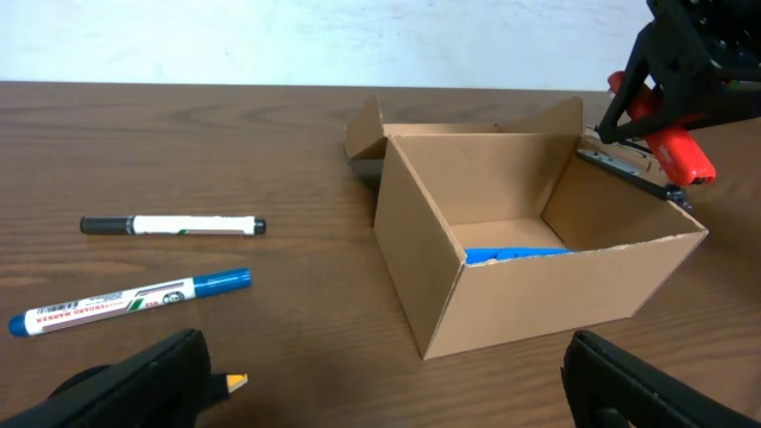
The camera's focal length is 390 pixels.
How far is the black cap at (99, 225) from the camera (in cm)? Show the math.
Physical span ≈ 3.8 cm
Endpoints: (80, 225), (131, 225)
Apparent span = 131 − 80 = 51 px
Depth = focal length × physical span / apparent span = 390 × 3.8 / 51 = 29.1 cm
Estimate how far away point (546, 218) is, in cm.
40.8
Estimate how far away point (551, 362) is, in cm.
28.0
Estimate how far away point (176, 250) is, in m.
0.31
